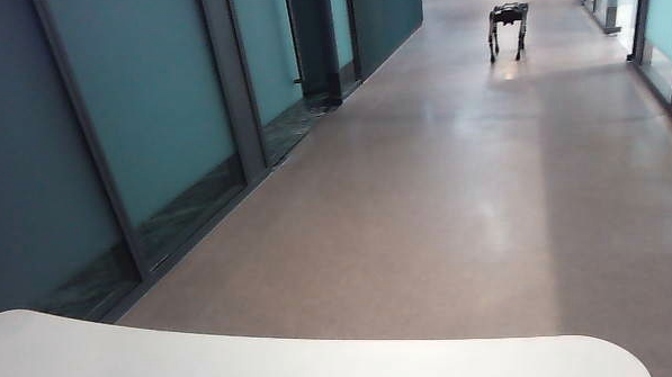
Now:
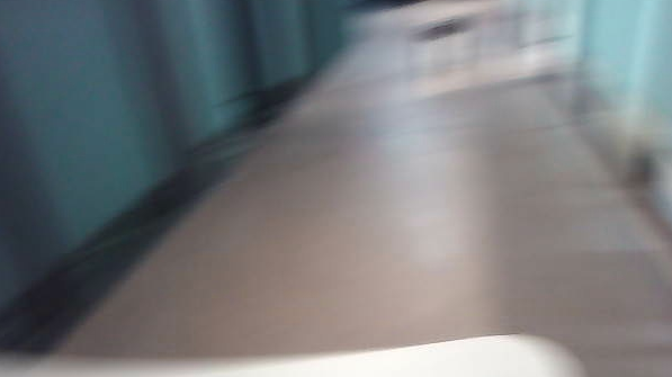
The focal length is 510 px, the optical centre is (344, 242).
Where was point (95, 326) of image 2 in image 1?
[162, 293]
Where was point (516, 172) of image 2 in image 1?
[592, 166]
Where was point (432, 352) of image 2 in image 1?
[505, 347]
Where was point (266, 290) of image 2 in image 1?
[325, 271]
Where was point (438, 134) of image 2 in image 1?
[509, 122]
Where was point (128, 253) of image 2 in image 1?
[196, 226]
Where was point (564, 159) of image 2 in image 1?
[646, 154]
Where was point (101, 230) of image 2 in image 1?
[172, 201]
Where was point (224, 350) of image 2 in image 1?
[282, 326]
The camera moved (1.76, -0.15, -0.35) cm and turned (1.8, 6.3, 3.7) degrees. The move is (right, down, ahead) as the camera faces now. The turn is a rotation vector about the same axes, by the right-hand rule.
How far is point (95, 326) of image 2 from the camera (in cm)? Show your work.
In image 1: (162, 293)
Lens distortion: small
Without the rotation = (162, 293) rotated by (-1.8, -6.3, -3.7) degrees = (100, 326)
Shift in x = 100 − 95 = 5 px, too small to triangulate
Depth ≈ 184.4 cm
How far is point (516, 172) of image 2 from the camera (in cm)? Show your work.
In image 1: (592, 166)
Lens distortion: small
Without the rotation = (592, 166) rotated by (-1.8, -6.3, -3.7) degrees = (520, 172)
Shift in x = 520 − 516 = 4 px, too small to triangulate
Depth ≈ 244.0 cm
